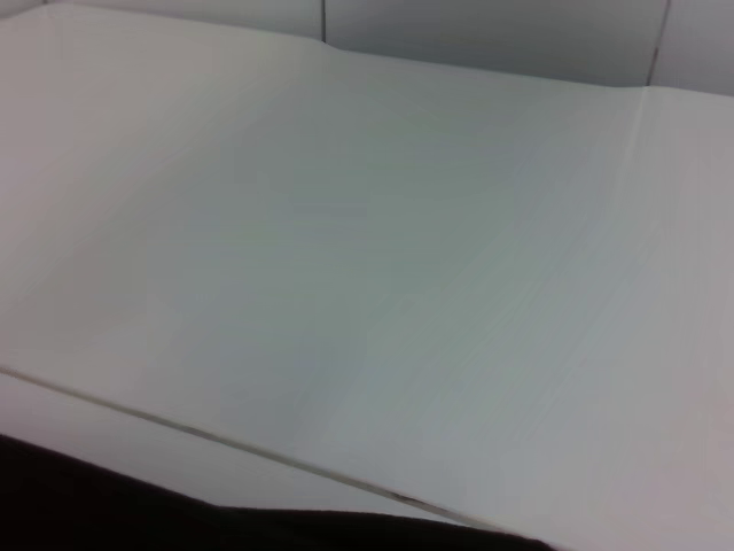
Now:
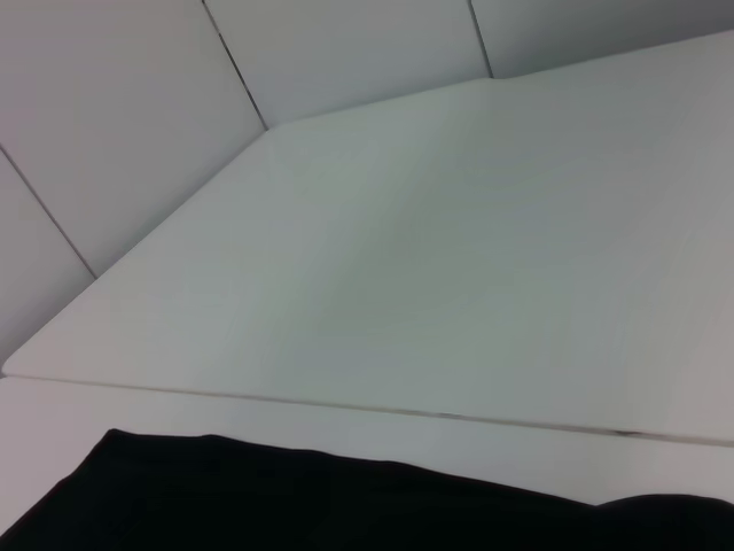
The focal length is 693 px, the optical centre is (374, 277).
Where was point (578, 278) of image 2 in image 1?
[380, 296]
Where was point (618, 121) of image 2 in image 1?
[445, 136]
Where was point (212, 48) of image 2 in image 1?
out of view
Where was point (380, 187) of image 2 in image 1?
[172, 120]
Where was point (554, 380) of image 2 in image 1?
[334, 414]
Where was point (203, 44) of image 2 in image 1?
out of view
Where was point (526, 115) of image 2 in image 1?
[354, 97]
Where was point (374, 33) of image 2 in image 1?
out of view
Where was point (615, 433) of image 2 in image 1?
[392, 496]
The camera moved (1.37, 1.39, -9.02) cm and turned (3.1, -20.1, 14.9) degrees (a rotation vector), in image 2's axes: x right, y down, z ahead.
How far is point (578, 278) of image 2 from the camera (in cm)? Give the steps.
Match in image 1: (380, 296)
Lens distortion: small
With the camera's turn undone = (380, 296) rotated by (-3.1, 20.1, -14.9) degrees = (642, 301)
Disparity in x = 642 − 578 = 64 px
Pixels from centre = 642 − 374 = 268 px
Depth = (focal length × move right − pixels from centre × move ahead) / disparity = (693 × 1.37 − 268 × (-9.02)) / 64 = (949.41 − (-2417.36)) / 64 = 3366.77 / 64 = 52.6 cm
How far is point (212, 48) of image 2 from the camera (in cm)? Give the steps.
Match in image 1: out of view, so can't triangulate
Depth ≈ 110.5 cm
